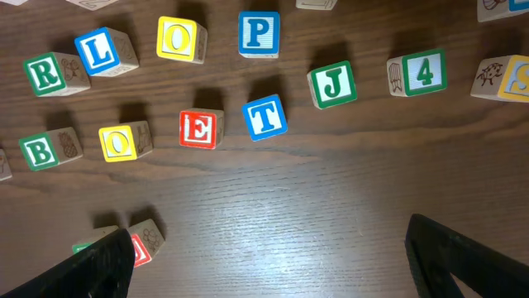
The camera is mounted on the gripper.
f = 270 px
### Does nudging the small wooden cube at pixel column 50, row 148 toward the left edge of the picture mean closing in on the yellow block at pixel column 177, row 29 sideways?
No.

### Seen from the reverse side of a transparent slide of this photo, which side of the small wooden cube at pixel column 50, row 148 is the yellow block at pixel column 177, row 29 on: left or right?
Left.

